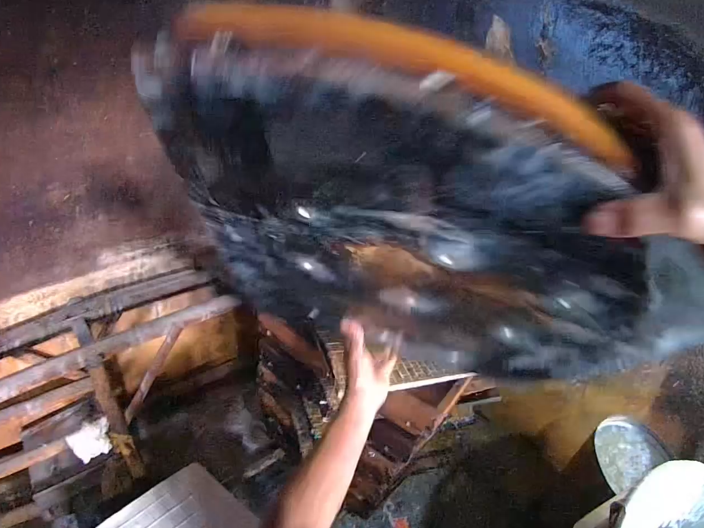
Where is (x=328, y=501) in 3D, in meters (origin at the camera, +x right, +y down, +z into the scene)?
(-0.031, 0.292, 0.349)

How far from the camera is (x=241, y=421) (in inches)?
66.15

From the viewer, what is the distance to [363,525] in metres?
1.162

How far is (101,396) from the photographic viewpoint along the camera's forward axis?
2.852 feet

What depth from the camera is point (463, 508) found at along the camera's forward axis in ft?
4.107

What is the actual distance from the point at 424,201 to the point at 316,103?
0.300ft

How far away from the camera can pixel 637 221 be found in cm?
13.5

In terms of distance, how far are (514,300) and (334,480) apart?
306 mm

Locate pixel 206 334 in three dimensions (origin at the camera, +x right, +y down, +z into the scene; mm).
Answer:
(-779, 367, 1692)

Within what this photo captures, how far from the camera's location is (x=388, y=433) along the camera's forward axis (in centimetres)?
72.7

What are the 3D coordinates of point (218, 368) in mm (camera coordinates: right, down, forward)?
(-784, 600, 1834)

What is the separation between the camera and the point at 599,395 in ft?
3.845

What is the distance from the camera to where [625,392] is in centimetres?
109.2

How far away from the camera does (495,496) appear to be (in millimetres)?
1273
